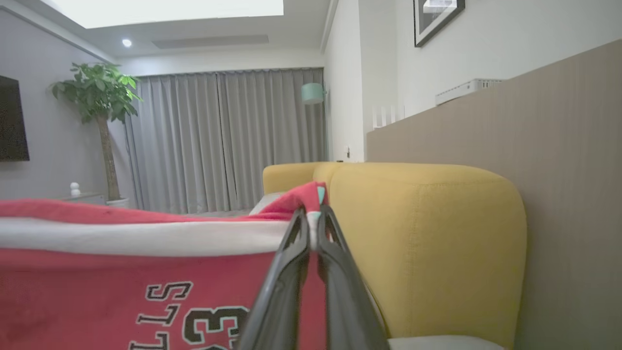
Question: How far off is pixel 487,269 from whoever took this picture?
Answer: 52.9 cm

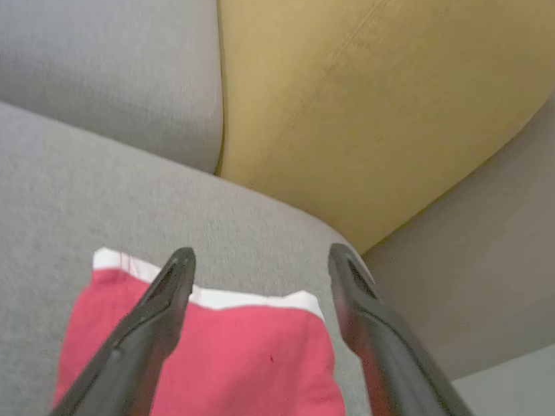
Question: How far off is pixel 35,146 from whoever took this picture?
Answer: 24.0 cm

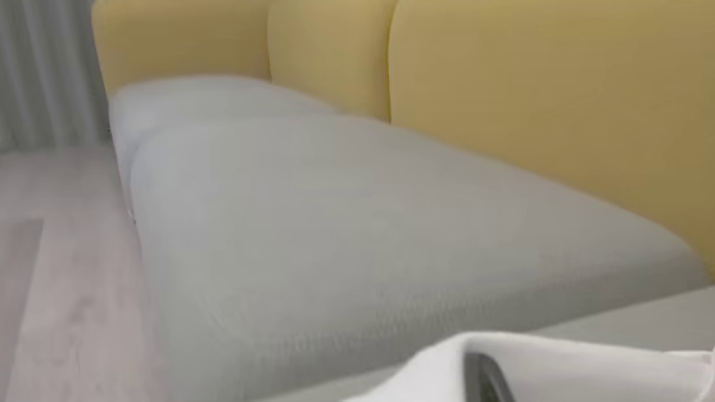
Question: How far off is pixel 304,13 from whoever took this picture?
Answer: 220.8 cm

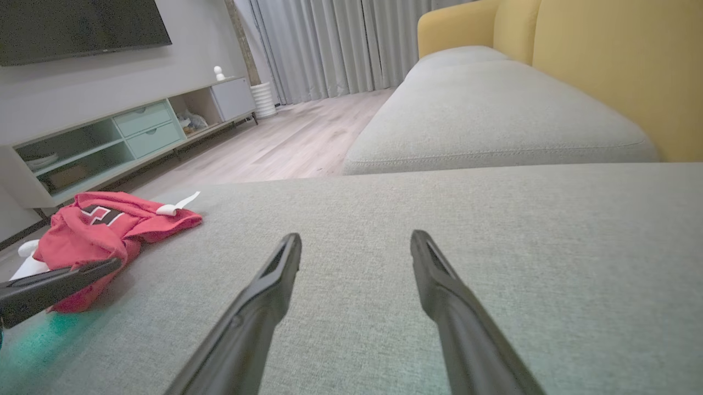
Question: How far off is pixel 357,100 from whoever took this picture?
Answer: 301.5 cm

